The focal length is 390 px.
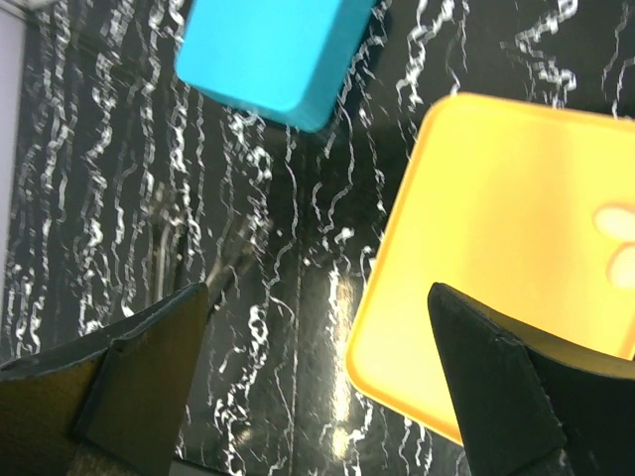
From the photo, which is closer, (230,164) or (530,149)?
(530,149)

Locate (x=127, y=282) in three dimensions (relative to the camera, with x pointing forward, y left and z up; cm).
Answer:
(55.2, 27.7, -5.7)

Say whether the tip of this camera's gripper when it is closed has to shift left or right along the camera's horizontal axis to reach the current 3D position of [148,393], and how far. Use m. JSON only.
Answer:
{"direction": "left", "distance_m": 0.043}

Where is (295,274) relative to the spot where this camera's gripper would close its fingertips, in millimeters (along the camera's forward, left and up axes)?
(292, 28, -17)

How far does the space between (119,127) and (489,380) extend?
631 mm

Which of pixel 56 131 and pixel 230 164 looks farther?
pixel 56 131

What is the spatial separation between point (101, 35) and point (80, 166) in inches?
8.35

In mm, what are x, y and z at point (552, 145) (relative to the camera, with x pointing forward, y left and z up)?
(340, -204, 86)

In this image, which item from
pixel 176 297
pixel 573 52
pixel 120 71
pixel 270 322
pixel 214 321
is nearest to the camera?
pixel 176 297

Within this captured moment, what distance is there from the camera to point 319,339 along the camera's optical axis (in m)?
0.424

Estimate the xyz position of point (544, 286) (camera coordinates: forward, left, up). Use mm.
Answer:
(335, -194, -38)

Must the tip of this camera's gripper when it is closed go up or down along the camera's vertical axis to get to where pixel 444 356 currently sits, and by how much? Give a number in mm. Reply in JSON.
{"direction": "down", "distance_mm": 19}

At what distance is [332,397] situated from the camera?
1.357 feet

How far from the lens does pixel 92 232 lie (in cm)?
59.0

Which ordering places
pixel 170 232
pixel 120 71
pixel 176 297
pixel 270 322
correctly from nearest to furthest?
1. pixel 176 297
2. pixel 270 322
3. pixel 170 232
4. pixel 120 71

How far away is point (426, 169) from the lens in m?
0.383

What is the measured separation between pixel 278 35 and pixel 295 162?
0.434ft

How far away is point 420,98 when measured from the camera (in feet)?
1.298

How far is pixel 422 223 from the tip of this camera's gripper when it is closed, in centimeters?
25.7

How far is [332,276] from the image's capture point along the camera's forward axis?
1.386 feet

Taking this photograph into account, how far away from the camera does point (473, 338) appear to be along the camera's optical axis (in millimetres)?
105

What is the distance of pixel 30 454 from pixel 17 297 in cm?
76.7

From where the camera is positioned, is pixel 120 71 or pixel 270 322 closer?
pixel 270 322

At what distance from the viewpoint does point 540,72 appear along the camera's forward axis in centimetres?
35.1

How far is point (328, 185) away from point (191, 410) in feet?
1.084

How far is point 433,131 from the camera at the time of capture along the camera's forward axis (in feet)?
1.254

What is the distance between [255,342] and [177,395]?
1.142ft
